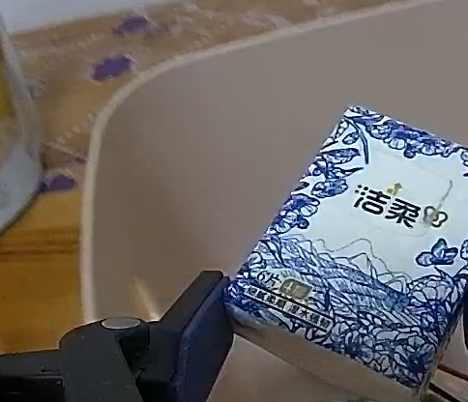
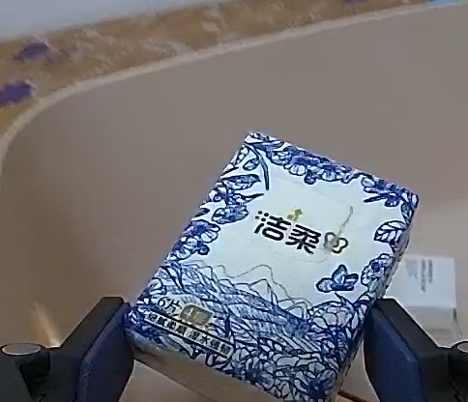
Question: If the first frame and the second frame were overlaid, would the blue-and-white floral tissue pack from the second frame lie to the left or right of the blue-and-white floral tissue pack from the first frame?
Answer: left

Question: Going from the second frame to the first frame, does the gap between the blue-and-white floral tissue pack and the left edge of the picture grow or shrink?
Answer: grow

